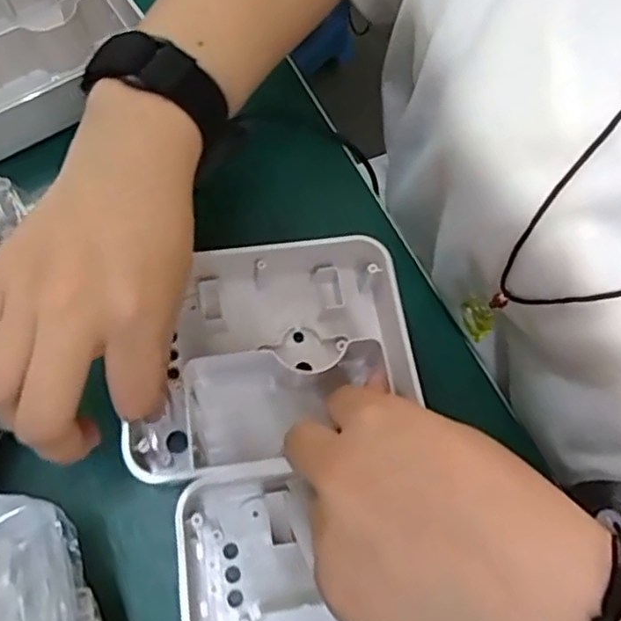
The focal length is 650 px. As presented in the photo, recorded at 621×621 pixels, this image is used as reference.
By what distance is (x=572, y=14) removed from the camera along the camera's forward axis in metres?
0.19

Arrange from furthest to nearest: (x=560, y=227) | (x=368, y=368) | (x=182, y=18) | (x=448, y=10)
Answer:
1. (x=368, y=368)
2. (x=182, y=18)
3. (x=448, y=10)
4. (x=560, y=227)

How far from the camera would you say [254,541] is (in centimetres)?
30.2

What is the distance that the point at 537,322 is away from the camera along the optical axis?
0.827 feet

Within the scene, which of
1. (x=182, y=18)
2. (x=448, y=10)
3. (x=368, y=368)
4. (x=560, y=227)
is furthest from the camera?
(x=368, y=368)

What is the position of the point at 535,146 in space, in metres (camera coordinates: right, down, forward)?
(0.074, -0.055, 0.215)

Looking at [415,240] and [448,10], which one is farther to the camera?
[415,240]

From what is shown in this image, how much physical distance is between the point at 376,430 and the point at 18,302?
0.13m

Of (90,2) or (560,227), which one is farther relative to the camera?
(90,2)

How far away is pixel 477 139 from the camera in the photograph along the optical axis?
24.0 centimetres

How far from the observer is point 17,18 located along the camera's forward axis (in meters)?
0.37

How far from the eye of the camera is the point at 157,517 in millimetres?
319

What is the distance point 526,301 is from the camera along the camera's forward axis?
0.25 metres

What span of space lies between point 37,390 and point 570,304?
0.18 m

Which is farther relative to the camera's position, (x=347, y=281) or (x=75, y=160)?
(x=347, y=281)

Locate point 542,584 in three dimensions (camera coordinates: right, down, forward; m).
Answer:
(0.064, 0.075, 0.200)

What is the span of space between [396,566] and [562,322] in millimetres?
101

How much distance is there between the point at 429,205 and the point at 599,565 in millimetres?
158

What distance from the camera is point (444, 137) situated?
0.853 feet

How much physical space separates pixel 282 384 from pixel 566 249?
0.15 m

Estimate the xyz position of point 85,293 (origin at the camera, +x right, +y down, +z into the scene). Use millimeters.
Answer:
(-80, -7, 225)

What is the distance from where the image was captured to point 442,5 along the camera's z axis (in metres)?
0.25
